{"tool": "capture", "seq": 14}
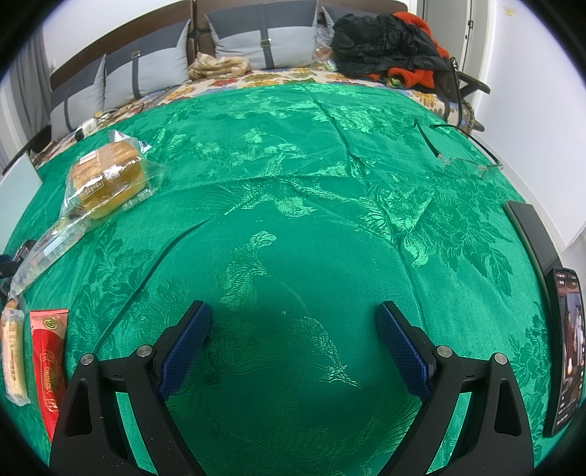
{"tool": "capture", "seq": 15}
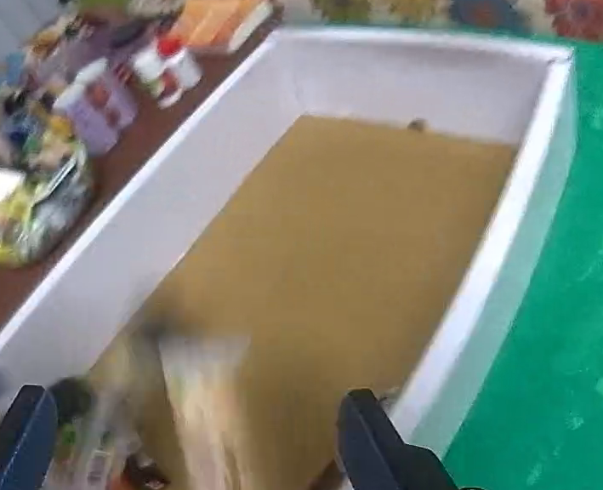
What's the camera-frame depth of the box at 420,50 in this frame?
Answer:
approx. 42.5 cm
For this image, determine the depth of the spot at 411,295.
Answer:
approx. 37.9 cm
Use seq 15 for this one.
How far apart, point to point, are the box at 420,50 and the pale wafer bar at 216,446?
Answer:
approx. 35.6 cm
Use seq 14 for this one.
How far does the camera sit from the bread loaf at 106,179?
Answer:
approx. 14.0 cm
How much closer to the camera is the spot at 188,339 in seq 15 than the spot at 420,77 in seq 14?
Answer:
22.0 cm
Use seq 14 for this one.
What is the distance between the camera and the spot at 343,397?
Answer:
approx. 8.8 cm
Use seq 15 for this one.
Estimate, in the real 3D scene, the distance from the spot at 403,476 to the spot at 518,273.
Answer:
approx. 26.6 cm
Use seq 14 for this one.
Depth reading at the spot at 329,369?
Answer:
approx. 9.7 cm
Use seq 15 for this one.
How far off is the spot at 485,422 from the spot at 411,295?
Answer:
approx. 11.1 cm
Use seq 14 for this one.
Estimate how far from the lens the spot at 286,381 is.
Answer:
approx. 9.4 cm
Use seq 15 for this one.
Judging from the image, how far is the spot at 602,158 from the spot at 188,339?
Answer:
approx. 38.7 cm
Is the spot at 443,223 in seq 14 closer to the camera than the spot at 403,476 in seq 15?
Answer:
nope
